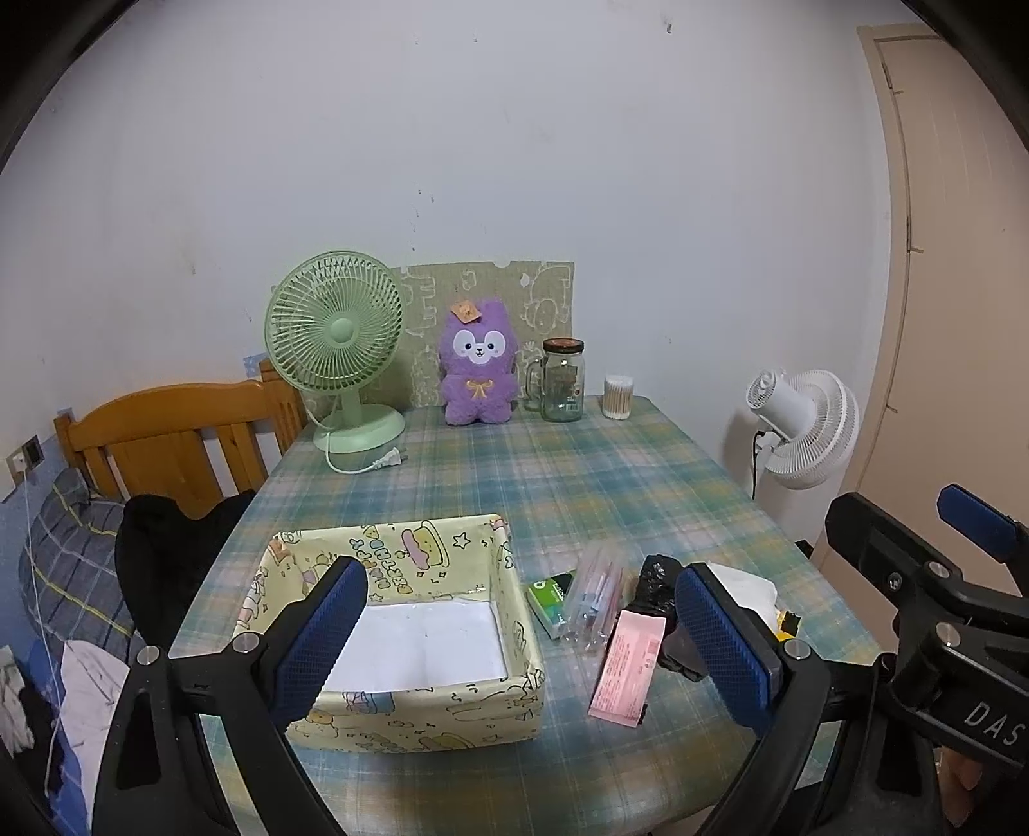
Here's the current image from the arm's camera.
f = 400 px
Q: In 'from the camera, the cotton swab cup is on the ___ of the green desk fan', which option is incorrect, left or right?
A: left
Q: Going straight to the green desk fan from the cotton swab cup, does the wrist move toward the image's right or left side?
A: left
